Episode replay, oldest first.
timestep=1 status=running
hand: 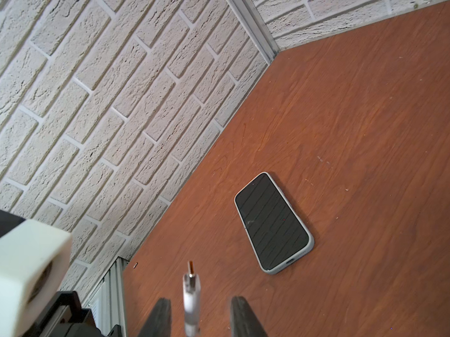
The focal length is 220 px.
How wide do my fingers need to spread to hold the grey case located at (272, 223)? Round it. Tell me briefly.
7 cm
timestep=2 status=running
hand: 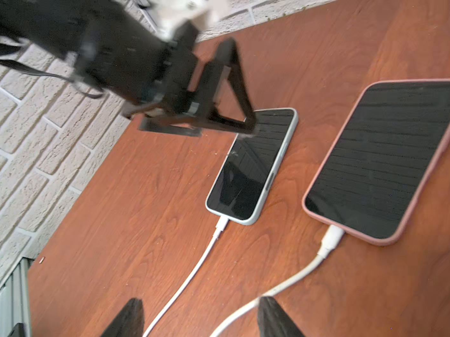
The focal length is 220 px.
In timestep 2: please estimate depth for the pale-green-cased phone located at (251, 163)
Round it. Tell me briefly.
Close to 28 cm.
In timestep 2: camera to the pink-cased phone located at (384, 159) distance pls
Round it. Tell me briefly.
About 19 cm from the camera.
